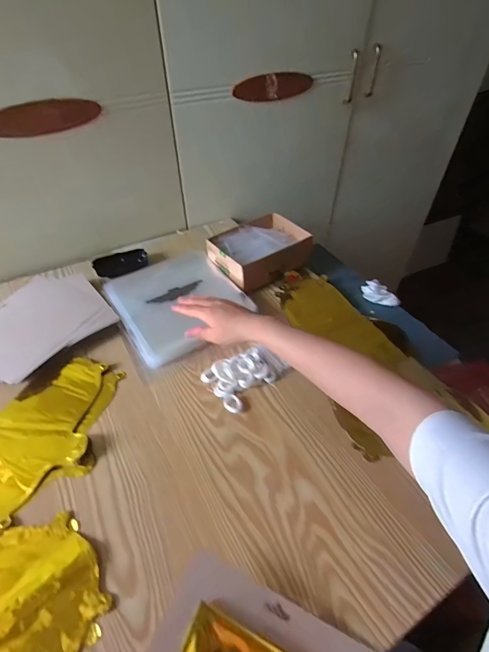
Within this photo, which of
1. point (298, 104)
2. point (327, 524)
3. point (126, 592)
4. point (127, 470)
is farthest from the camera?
point (298, 104)

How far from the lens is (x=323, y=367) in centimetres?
39.7

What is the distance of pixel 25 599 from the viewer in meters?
0.360

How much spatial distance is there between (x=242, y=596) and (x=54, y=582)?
0.199m

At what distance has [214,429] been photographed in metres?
0.494

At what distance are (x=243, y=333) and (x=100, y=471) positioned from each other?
261 millimetres

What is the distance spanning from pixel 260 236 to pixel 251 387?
342 millimetres

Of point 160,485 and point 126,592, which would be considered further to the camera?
point 160,485

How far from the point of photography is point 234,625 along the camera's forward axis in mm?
323

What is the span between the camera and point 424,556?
392mm

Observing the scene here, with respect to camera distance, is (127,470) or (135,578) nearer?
(135,578)

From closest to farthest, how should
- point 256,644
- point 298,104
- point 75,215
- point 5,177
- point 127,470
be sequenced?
point 256,644, point 127,470, point 5,177, point 75,215, point 298,104

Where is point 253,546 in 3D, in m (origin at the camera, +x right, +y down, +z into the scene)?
(0.010, 0.252, 0.397)

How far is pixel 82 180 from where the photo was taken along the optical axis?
677 millimetres

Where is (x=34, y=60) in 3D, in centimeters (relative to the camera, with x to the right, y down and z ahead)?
(-34.7, -43.8, 57.1)

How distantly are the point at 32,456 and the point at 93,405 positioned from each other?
9.7 cm

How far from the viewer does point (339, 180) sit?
40.99 inches

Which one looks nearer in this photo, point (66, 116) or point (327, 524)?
point (327, 524)

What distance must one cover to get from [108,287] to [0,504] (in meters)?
0.387

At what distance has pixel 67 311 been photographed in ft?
2.044

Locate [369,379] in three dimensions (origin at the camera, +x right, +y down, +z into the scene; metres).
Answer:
(0.132, 0.057, 0.364)

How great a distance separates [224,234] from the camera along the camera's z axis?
723mm

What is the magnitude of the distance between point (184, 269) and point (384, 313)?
1.386ft
